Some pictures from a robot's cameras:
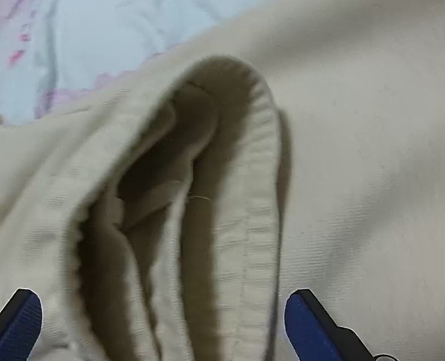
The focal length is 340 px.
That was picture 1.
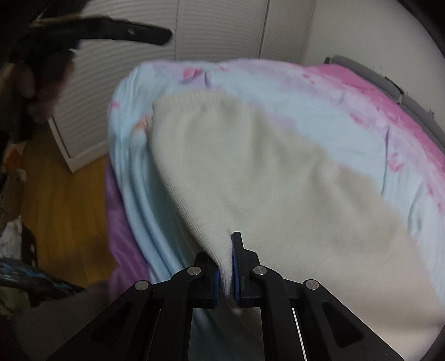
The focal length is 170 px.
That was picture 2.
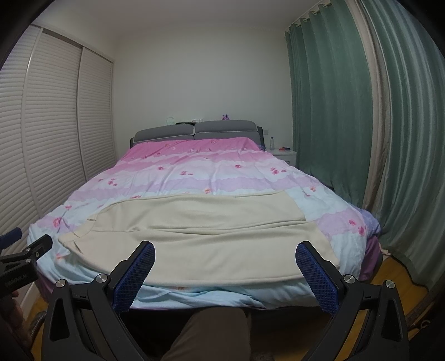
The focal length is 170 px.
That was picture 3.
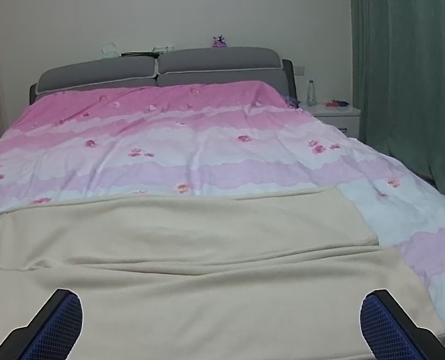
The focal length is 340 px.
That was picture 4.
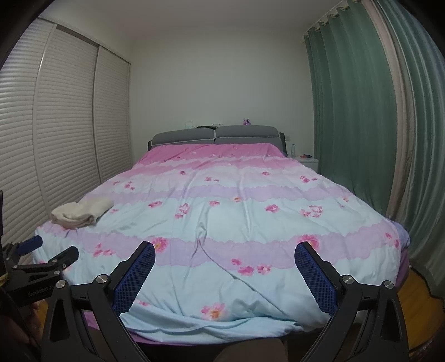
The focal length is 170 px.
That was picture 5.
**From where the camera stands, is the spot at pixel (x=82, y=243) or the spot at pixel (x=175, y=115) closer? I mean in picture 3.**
the spot at pixel (x=82, y=243)

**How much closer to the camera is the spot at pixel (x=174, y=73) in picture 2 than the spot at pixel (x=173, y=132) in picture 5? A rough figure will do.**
181 centimeters

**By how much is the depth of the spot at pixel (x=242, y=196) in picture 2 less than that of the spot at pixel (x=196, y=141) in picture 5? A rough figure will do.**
198 centimeters

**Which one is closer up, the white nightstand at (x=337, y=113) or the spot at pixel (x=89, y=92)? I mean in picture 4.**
the spot at pixel (x=89, y=92)

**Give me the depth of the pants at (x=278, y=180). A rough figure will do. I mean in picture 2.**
18 centimeters

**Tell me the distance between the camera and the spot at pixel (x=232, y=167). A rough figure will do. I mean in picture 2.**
18 centimeters

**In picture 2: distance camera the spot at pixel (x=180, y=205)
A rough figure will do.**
13 centimeters

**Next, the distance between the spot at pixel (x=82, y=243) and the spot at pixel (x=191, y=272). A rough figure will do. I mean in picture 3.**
44 centimeters

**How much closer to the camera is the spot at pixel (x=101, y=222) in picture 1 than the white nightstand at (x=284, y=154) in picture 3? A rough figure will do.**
234 centimeters

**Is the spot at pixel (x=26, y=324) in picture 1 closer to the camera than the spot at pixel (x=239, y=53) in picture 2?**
yep

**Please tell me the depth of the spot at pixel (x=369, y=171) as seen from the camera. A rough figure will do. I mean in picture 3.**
108 centimeters

